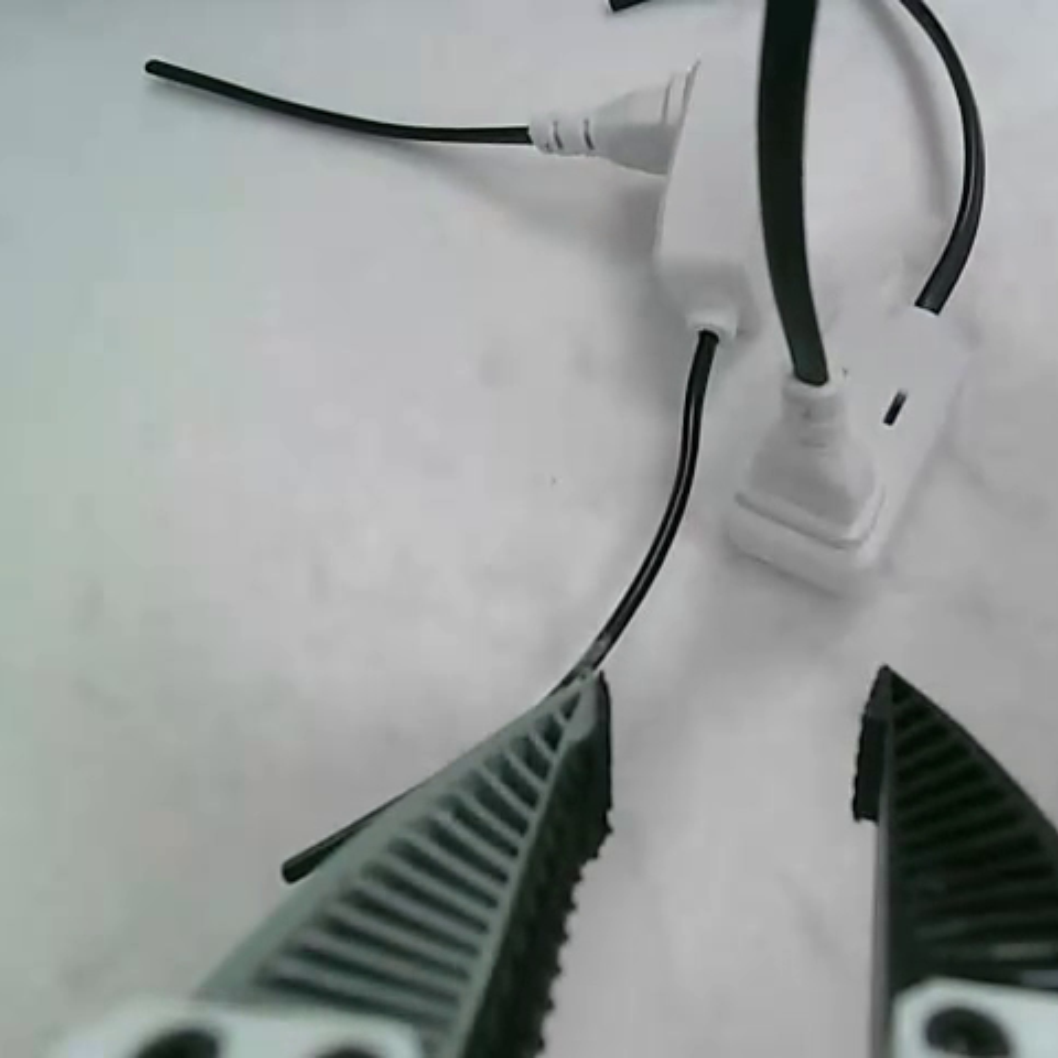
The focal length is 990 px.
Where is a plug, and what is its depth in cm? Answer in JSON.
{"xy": [827, 490], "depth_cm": 16.9}
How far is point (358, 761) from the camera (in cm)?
20.0
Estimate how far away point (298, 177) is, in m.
0.26
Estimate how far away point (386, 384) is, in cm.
23.2
